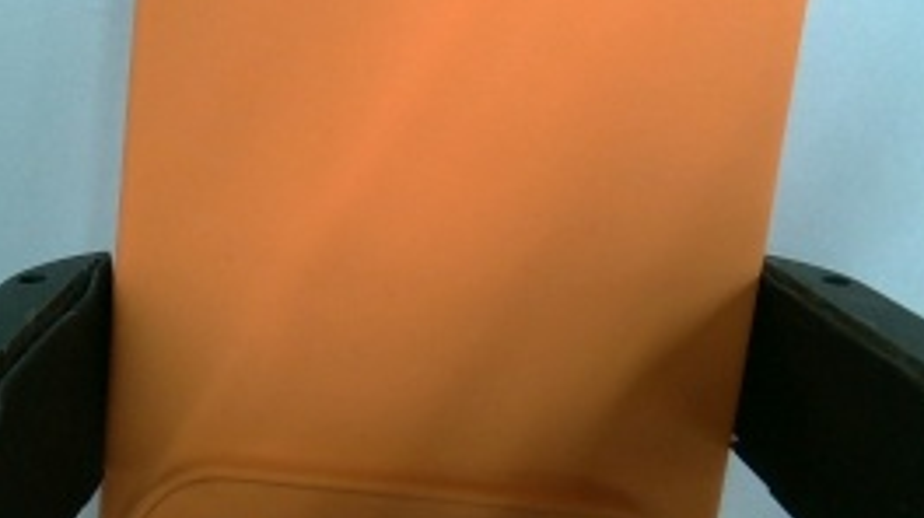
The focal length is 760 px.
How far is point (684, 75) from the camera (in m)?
0.079
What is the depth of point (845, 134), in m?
0.098
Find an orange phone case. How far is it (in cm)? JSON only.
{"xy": [463, 61], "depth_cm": 7.8}
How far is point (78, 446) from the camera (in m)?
0.079
